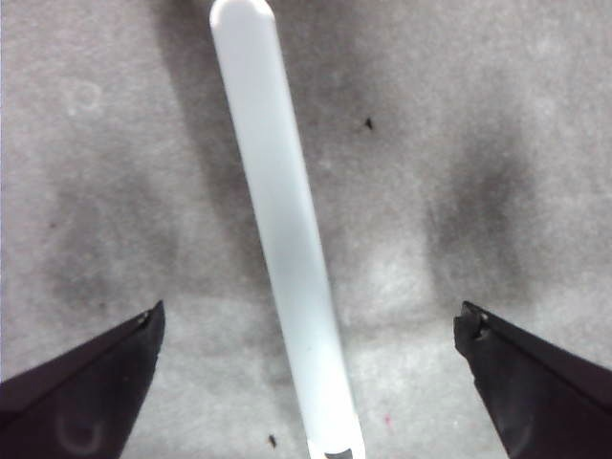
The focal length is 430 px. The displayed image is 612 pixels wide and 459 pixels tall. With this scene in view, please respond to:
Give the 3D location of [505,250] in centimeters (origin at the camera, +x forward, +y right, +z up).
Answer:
(16.1, 7.1, -0.7)

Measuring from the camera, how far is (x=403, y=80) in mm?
158

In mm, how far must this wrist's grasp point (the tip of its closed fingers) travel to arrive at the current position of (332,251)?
33

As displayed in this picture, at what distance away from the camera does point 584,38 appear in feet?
0.526

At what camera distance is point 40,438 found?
7.9 cm

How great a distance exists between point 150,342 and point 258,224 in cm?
5.4

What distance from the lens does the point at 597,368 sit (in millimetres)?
90

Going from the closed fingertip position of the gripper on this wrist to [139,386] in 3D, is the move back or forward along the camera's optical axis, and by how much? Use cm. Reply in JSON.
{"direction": "back", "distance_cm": 1.9}

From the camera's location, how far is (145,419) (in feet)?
0.515

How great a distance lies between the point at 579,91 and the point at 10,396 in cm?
19.2

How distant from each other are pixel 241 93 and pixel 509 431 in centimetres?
12.3

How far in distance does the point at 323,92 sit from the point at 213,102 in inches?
1.57

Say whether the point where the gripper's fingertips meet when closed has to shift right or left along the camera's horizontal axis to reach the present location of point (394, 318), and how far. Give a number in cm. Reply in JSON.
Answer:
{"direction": "right", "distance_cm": 3.0}

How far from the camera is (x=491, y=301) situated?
0.527 feet

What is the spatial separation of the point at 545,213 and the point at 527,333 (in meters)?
0.070

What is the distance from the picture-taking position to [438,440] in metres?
0.161

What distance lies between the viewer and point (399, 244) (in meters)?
0.159

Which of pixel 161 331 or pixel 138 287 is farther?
pixel 138 287

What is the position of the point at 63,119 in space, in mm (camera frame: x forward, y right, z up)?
(154, -88, 39)

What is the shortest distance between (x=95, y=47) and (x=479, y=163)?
14.4 centimetres

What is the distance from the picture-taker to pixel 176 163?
0.156 metres

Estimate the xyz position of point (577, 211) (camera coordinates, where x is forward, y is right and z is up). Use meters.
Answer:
(0.161, 0.098, 0.007)

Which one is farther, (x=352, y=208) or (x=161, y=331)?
(x=352, y=208)

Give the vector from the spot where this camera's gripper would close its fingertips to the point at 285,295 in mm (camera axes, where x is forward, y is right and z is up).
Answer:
(23, -10, 3)
